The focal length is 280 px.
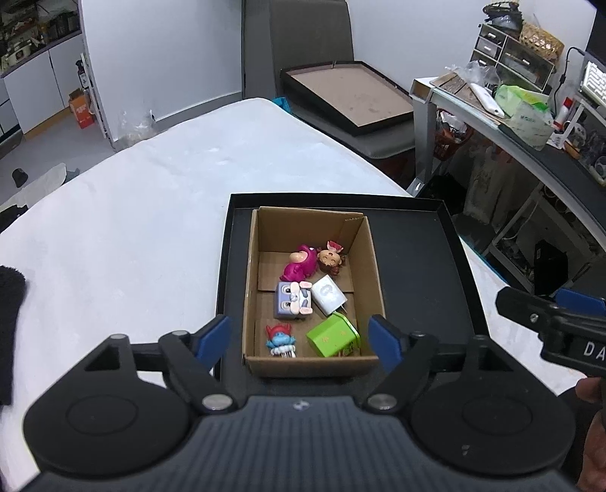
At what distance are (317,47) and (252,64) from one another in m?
0.826

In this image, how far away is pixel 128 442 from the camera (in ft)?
0.130

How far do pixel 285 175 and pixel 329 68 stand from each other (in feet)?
2.022

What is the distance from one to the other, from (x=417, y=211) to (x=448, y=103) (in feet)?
0.754

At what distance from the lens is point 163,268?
42.2cm

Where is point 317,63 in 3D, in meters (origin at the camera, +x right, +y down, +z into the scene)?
(0.061, -0.670, 0.838)

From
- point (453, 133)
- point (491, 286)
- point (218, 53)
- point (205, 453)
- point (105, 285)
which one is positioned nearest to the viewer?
point (205, 453)

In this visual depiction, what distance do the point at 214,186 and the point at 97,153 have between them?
1432mm

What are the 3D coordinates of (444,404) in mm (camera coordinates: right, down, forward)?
(35, 36, 54)

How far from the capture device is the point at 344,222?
392 mm

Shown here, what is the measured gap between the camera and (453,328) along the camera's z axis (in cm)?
40.3

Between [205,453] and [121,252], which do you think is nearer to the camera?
[205,453]

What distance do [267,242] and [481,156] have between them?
70.0cm

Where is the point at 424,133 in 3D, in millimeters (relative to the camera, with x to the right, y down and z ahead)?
(293, -281, 575)

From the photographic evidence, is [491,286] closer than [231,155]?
Yes

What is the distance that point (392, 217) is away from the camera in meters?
0.521

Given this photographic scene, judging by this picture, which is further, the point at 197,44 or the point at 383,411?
the point at 197,44

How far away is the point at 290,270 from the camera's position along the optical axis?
1.290ft

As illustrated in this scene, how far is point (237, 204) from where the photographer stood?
1.624ft

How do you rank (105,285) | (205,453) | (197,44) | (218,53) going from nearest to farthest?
(205,453)
(105,285)
(197,44)
(218,53)

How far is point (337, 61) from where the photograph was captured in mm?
887

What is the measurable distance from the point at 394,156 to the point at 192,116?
1.359 m

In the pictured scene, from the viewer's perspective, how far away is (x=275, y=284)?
1.346 feet
